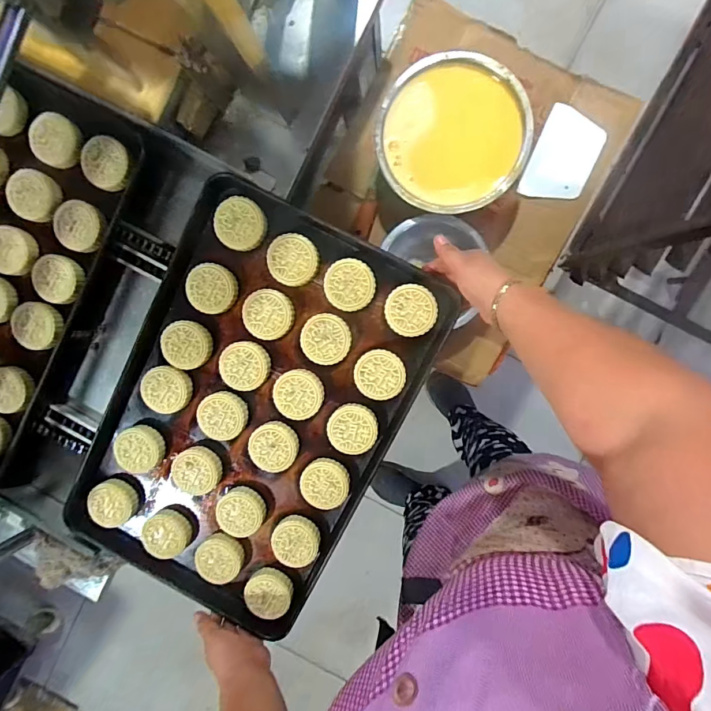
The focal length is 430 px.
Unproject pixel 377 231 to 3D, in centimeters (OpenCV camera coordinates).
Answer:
(3.8, -21.8, 74.7)

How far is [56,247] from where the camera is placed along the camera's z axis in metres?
0.671

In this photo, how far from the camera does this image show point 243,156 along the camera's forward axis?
65.7 centimetres

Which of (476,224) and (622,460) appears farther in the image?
(476,224)

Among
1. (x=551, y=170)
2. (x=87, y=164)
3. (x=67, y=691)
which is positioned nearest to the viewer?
(x=87, y=164)

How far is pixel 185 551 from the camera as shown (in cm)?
66.3

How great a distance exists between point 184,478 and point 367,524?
2.591 feet

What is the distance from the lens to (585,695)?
0.195 m

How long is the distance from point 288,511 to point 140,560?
24.3 cm

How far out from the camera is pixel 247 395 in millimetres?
647

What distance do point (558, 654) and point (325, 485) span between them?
429 millimetres

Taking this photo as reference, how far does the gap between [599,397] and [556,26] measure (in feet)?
4.216

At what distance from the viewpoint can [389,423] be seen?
629 mm

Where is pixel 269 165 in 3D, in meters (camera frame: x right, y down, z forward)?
(-0.130, -0.286, 0.643)

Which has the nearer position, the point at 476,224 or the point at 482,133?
the point at 482,133

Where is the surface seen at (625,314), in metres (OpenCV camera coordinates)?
(0.802, -0.123, 1.267)

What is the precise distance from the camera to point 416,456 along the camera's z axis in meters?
1.312

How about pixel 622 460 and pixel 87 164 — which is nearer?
pixel 622 460

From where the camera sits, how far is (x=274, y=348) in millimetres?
640

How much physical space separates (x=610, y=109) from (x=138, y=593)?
2.073m

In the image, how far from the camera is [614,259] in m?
0.894

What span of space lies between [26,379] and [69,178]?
332 millimetres

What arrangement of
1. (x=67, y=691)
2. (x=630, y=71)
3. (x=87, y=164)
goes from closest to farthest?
(x=87, y=164)
(x=630, y=71)
(x=67, y=691)
